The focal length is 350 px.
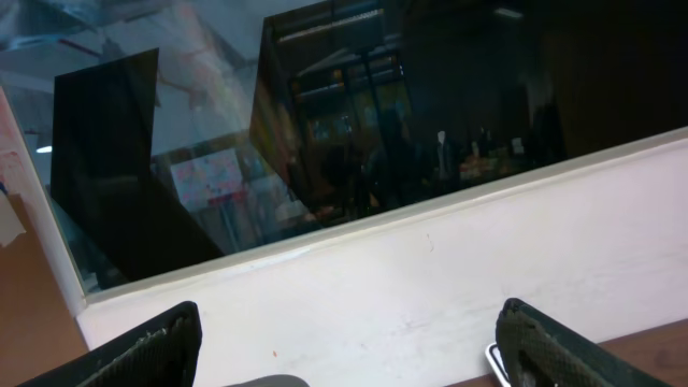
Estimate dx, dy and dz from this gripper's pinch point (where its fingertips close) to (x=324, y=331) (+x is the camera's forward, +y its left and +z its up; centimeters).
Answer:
(59.7, 4.4, -24.1)

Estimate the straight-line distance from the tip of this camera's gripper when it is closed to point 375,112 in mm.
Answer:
587

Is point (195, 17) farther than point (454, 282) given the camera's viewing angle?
No

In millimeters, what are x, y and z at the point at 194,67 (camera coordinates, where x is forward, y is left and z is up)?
(626, 275, 228)

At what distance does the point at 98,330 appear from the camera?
680 millimetres

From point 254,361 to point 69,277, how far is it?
39.5 centimetres

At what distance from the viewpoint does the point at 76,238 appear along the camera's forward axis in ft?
2.221

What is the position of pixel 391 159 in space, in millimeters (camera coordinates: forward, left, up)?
(666, -86, 64)

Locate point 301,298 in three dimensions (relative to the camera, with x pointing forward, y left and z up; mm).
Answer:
(683, 88, -205)

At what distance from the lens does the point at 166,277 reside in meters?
0.687

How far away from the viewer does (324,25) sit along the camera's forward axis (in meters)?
0.619

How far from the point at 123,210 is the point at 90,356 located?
2.355 ft

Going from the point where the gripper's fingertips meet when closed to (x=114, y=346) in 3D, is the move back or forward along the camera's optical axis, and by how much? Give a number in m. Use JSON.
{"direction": "back", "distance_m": 0.027}

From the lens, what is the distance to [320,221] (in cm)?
68.4

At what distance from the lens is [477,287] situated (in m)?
0.690

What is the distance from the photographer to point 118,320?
2.230 feet

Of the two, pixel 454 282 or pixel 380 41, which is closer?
pixel 380 41

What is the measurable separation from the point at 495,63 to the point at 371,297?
1.638 ft

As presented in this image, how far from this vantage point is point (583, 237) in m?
0.684

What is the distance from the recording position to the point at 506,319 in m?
0.088

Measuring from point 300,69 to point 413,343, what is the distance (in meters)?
0.574

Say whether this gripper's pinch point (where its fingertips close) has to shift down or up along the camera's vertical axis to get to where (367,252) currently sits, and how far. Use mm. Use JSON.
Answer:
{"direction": "down", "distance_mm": 80}

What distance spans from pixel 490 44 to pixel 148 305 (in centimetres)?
81.7

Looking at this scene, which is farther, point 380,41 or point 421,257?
point 421,257

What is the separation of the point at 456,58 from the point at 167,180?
58.7 centimetres
